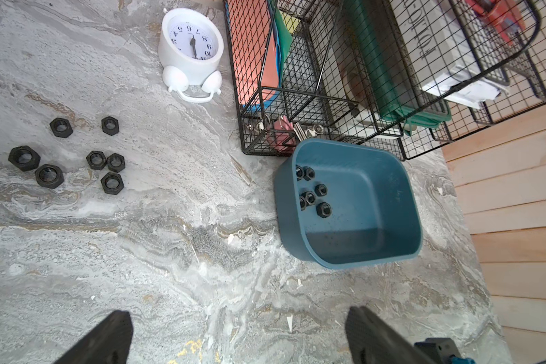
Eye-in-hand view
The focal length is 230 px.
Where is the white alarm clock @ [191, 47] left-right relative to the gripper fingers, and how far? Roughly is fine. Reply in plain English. 7 centimeters left to line up with the white alarm clock @ [191, 47].
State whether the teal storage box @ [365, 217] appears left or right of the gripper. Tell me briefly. The teal storage box @ [365, 217]? right.
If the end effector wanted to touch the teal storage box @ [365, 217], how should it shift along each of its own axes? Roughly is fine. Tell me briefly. You'd move 22 centimeters right, 14 centimeters down and 27 centimeters forward.
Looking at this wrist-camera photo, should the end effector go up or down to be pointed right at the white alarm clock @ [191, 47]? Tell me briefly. I'd say up.
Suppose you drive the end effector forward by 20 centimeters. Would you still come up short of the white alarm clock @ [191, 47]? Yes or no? yes
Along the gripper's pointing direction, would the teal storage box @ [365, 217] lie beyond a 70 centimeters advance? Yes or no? no
